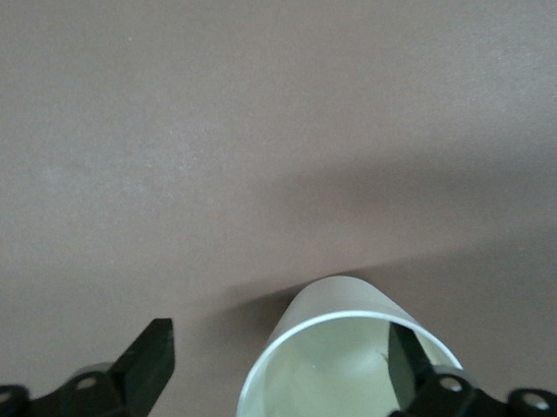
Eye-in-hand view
Q1. From the wrist cam's point of view, where is the cup @ 319,379 relative to the gripper's aim, horizontally and vertically?
(1) right: 17mm; down: 36mm
(2) right: 17mm; up: 36mm
A1. (1) right: 17mm; down: 36mm

